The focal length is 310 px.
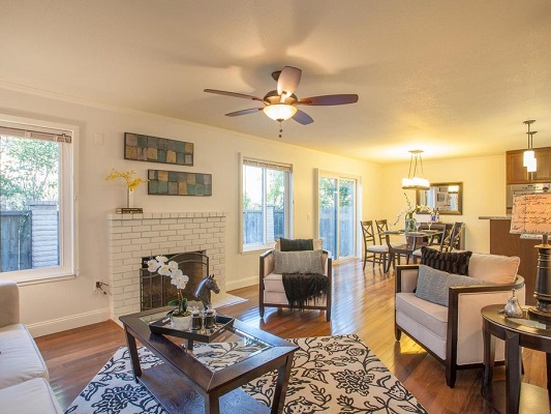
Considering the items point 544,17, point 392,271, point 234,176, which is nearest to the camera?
point 544,17

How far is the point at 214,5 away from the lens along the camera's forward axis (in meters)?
1.78

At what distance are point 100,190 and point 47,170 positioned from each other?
1.69ft

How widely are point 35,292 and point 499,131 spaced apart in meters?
6.13

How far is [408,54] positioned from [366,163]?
5.45 m

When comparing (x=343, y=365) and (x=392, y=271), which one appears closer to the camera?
(x=343, y=365)

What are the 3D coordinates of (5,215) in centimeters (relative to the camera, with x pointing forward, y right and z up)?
(307, -256, -8)

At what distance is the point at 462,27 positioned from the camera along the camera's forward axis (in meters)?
1.93

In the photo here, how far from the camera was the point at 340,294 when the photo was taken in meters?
4.48

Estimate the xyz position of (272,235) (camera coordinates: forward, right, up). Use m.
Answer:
(5.48, -0.05, -0.50)

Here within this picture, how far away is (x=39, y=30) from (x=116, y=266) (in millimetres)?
2343

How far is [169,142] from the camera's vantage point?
404 centimetres

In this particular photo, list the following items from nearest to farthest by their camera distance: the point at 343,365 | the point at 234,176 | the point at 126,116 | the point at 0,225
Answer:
the point at 343,365 → the point at 0,225 → the point at 126,116 → the point at 234,176

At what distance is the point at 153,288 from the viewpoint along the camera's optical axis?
3.80 metres

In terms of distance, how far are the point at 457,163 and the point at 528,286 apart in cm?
391

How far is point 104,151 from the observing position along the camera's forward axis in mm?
3562

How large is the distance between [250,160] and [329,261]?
2.27m

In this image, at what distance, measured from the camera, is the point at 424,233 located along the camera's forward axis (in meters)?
5.23

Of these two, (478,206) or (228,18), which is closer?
(228,18)

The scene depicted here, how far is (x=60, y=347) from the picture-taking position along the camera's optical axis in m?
2.89

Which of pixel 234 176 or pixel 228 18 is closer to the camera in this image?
pixel 228 18

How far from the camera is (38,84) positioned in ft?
9.75

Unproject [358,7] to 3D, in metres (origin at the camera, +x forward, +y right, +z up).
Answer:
(1.76, 0.47, 1.12)
